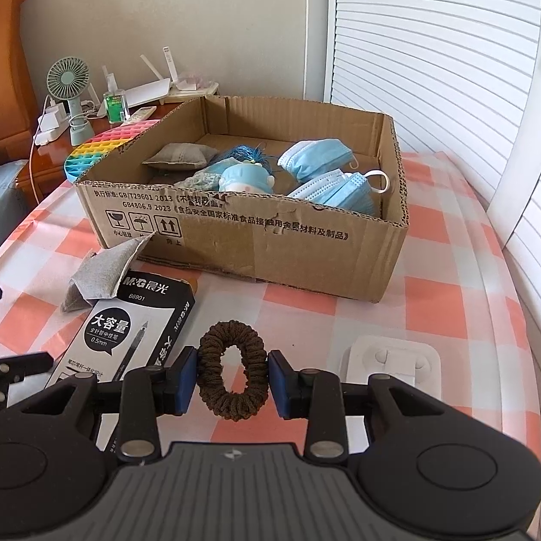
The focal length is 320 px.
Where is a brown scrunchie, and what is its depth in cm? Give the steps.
Position in the image: (235, 407)
Edge pixels: (232, 320), (232, 419)
Size in pixels = 419 - 320 = 99 px
Actual size ≈ 4.3 cm
Depth = focal length * actual size / size in pixels = 320 * 4.3 / 99 = 13.9 cm
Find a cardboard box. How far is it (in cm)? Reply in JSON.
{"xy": [278, 240], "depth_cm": 21.2}
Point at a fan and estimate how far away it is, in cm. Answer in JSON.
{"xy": [68, 76], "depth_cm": 53.0}
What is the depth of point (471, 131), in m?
0.337
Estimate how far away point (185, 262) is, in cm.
26.3
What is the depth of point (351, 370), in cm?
18.3
